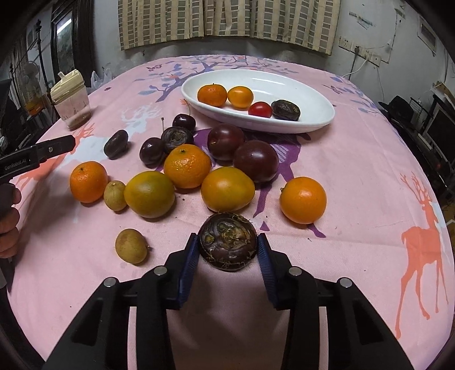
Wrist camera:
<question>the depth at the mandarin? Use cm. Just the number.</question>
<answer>13.8</answer>
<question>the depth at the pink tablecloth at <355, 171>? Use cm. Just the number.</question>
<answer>18.0</answer>
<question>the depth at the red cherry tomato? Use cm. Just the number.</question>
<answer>20.0</answer>
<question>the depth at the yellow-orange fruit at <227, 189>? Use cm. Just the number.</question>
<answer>12.5</answer>
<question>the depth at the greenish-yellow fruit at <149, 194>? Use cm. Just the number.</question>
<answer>11.9</answer>
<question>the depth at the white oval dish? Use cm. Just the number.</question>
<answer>28.5</answer>
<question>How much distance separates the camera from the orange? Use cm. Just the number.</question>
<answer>12.2</answer>
